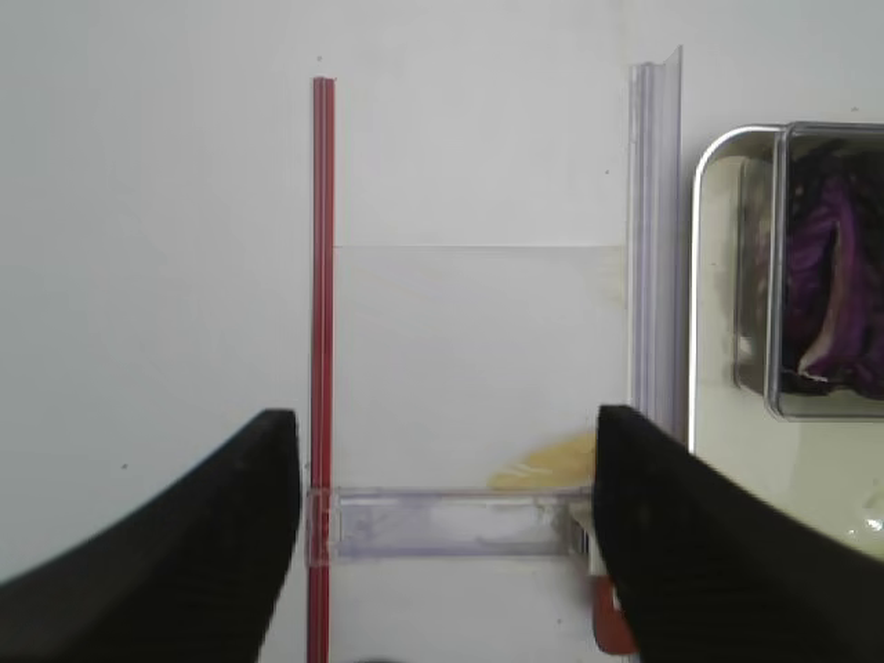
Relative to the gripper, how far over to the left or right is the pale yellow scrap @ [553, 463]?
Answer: right 5.8 cm
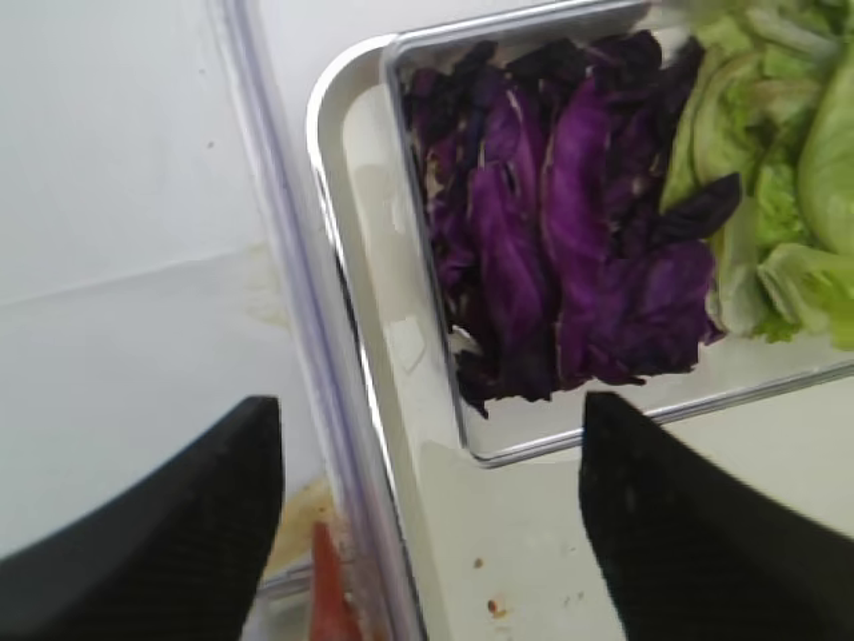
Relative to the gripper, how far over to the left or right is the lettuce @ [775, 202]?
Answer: right 12.6 cm
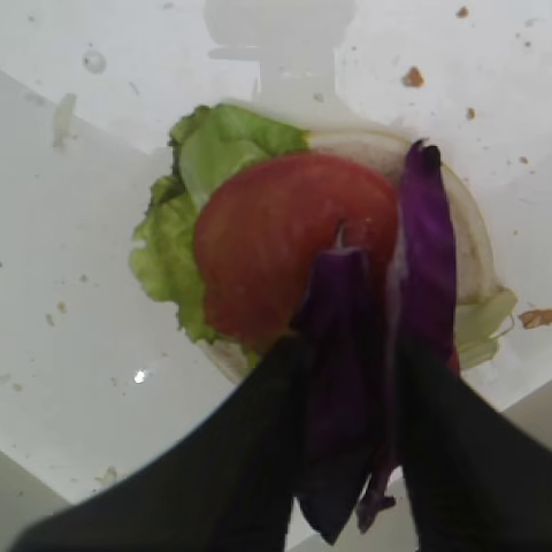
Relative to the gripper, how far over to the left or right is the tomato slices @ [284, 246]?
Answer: left 1.6 cm
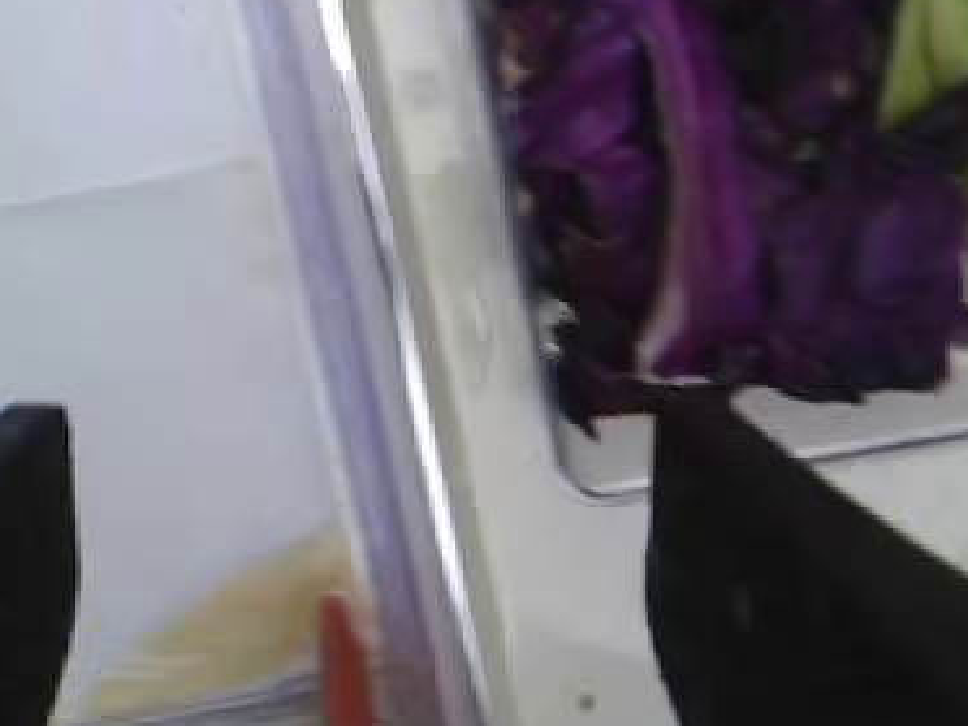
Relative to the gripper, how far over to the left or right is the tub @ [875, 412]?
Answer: right 12.6 cm
